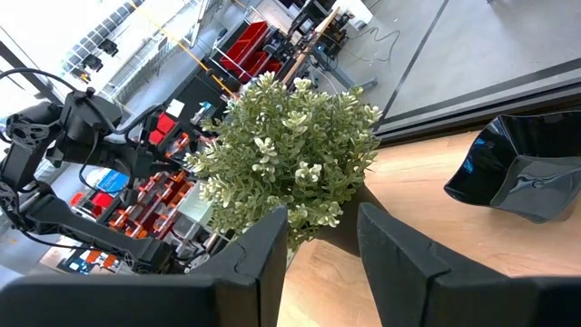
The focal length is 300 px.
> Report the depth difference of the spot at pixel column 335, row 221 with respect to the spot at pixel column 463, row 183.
roughly -1.4in
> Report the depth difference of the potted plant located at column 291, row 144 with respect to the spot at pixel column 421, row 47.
roughly -94.2in
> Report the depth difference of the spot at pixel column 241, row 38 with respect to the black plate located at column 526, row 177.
roughly 131.6in
